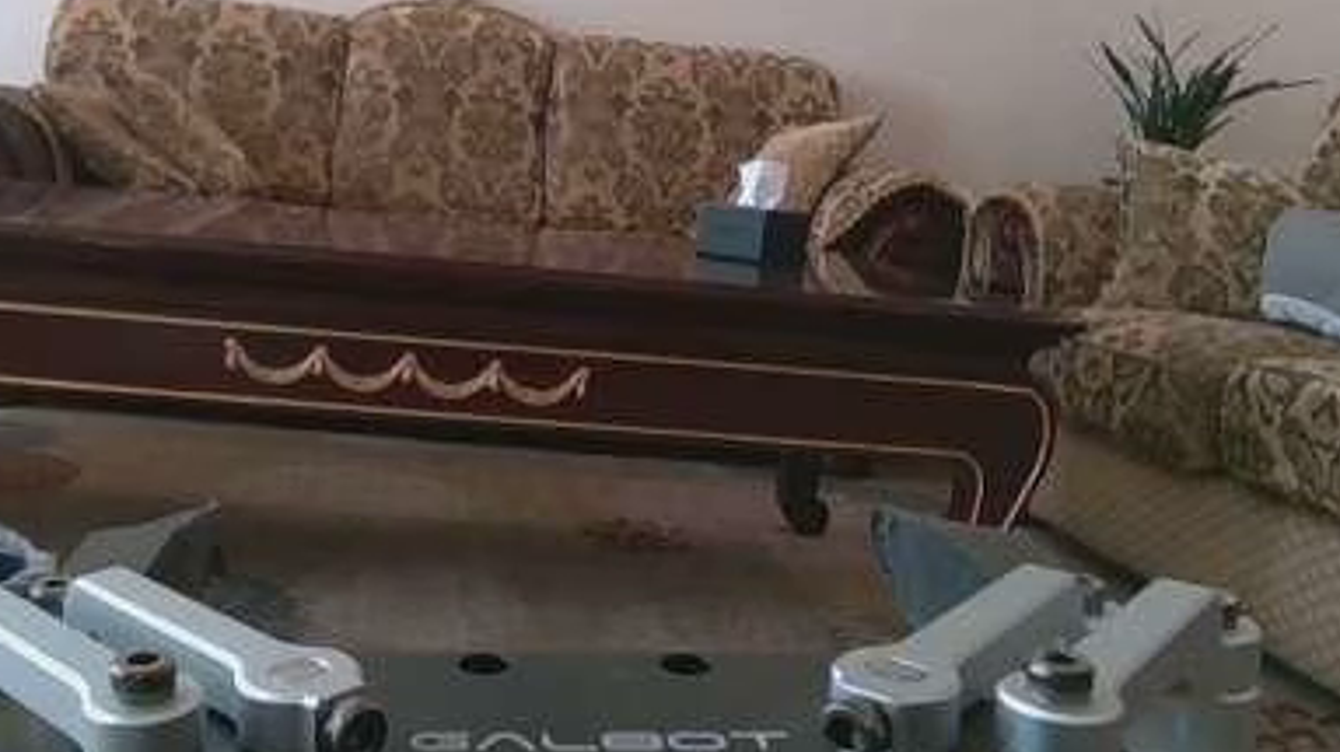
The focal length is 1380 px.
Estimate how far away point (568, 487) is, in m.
2.665
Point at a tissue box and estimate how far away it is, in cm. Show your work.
Position in the image: (729, 229)
Opposite edges: (698, 230), (806, 242)
Span in the image = sqrt((806 - 698)^2 + (242 - 230)^2) = 109 px
Actual span: about 16.5 cm
Depth = focal length * actual span / span in the image = 1380 * 16.5 / 109 = 208.9 cm
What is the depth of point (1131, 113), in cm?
369.3
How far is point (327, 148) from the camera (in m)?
3.476
